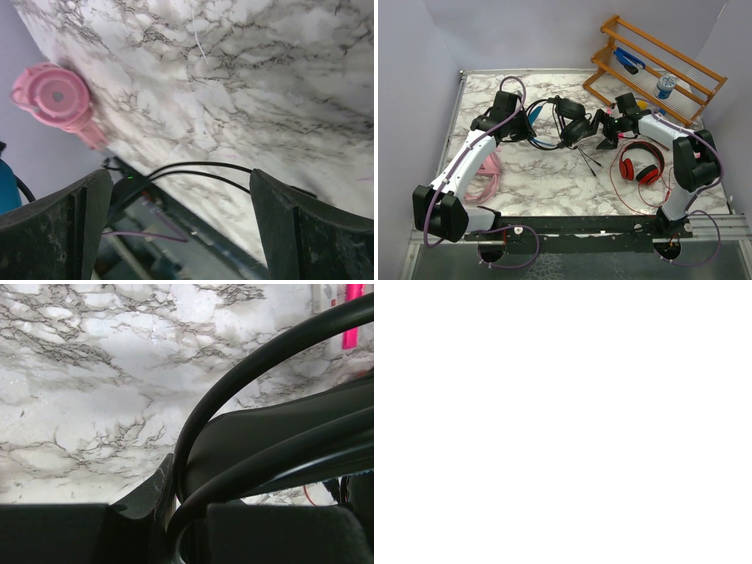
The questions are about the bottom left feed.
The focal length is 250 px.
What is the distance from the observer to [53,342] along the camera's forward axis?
0.242 m

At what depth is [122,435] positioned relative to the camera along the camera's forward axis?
295mm

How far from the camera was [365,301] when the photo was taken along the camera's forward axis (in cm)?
7.0

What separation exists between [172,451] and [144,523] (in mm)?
282

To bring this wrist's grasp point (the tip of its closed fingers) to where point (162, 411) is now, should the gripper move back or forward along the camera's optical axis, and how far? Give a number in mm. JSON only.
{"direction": "forward", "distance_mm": 156}

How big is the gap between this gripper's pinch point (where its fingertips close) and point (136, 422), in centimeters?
16.0

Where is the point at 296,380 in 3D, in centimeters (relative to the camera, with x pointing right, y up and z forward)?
(16.7, 6.6, 37.7)

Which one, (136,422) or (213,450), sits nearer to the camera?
(213,450)

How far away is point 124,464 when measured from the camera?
12.04 inches

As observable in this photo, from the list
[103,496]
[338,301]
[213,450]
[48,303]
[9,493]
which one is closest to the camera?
[213,450]

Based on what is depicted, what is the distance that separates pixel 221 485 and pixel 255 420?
0.110 ft

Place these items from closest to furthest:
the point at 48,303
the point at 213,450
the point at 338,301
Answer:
the point at 213,450
the point at 48,303
the point at 338,301

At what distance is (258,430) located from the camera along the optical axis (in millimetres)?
90

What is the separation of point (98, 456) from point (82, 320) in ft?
0.468

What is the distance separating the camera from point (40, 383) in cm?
24.8

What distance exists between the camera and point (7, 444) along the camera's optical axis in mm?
252

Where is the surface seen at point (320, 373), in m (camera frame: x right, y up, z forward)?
(0.214, 0.081, 0.394)

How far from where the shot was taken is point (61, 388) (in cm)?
25.6

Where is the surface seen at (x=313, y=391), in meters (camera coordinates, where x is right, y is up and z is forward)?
(0.205, 0.053, 0.399)

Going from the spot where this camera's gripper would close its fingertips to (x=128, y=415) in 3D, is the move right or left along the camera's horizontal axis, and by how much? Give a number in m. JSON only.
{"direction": "left", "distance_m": 0.067}

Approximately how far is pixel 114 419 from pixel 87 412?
1.11 inches

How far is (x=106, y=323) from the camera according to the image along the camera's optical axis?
255 millimetres

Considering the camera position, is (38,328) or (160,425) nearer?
(38,328)

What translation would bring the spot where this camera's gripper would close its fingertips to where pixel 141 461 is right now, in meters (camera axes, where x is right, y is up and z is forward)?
(-0.056, -0.026, 0.165)

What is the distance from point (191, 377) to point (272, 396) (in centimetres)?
13.3

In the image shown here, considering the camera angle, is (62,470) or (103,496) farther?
(103,496)

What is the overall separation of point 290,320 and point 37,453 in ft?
1.153
